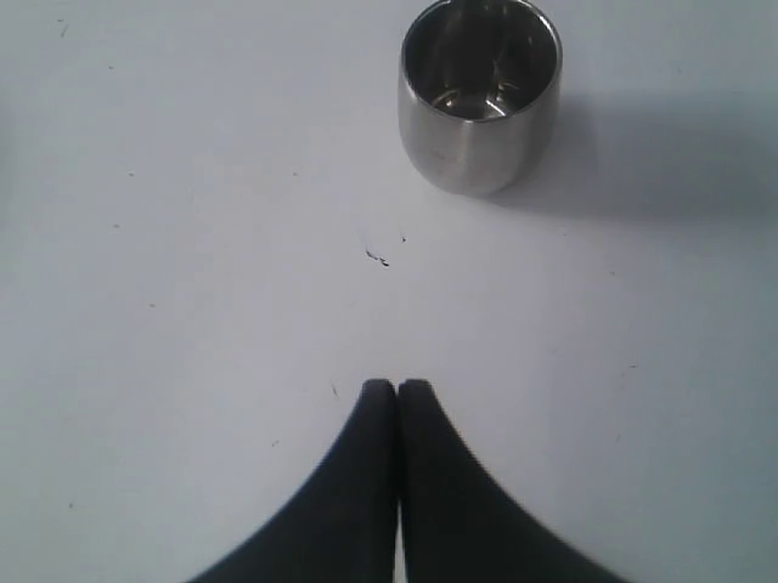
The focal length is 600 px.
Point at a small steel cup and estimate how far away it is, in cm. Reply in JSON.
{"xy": [481, 60], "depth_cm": 29.8}
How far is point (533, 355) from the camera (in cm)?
28.2
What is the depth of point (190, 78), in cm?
36.8
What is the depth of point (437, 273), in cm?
30.3
